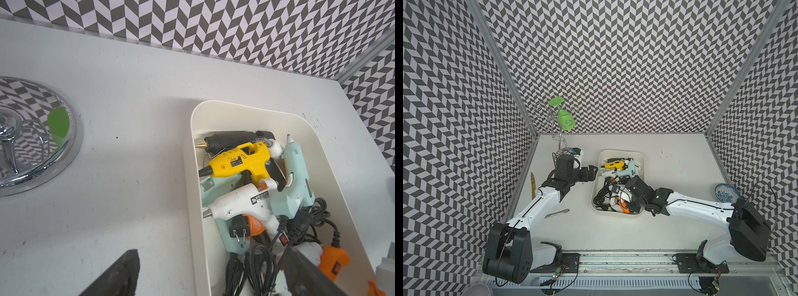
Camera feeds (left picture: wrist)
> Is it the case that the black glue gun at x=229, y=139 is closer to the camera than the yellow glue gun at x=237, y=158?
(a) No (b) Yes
a
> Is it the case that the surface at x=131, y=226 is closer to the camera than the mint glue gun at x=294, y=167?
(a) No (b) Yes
b
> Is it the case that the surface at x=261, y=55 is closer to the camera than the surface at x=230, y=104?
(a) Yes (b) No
b
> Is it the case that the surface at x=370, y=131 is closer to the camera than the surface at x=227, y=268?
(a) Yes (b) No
b
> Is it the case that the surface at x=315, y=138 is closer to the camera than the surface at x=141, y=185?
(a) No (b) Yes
a
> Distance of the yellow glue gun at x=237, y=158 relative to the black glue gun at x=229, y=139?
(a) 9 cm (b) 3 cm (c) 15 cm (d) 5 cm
d
